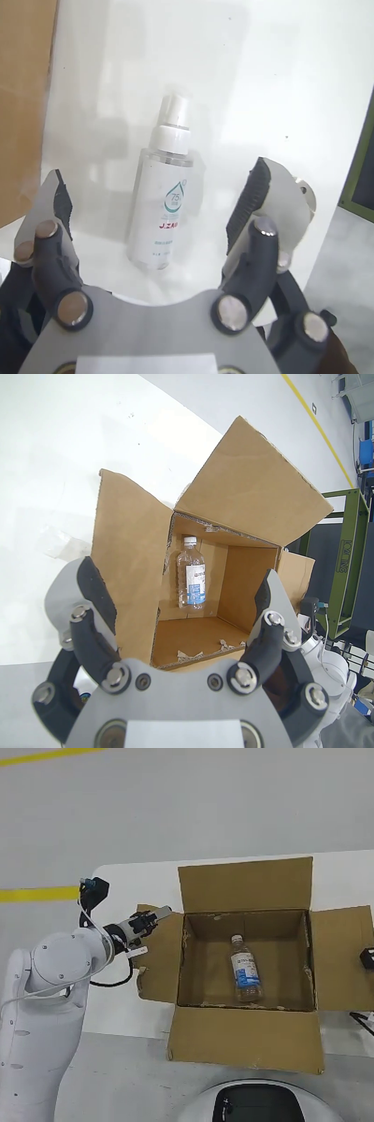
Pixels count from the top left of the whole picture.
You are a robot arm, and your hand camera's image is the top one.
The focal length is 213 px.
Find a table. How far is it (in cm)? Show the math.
Location: (192, 30)
Endpoints: (47, 110), (360, 128)
Size in pixels = sqrt((360 - 47)^2 + (128 - 110)^2) = 314 px
Real size ≈ 27.7 cm
Distance from the camera = focal length * real size / size in pixels = 213 * 27.7 / 314 = 18.8 cm
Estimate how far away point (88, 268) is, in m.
0.219
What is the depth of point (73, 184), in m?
0.209
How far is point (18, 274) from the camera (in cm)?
7.7
